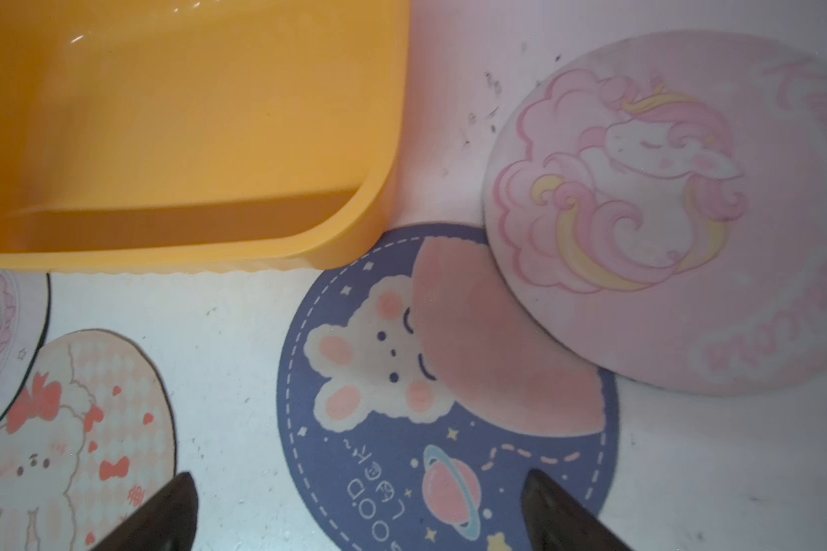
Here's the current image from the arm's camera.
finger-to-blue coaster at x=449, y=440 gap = 9.3 cm
